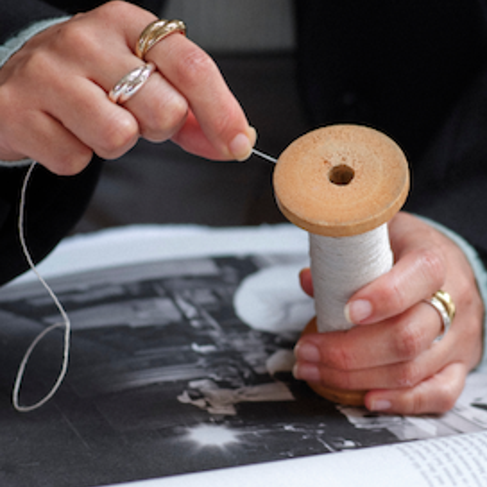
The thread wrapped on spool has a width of 5 cm.
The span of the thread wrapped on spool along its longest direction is 12 cm.
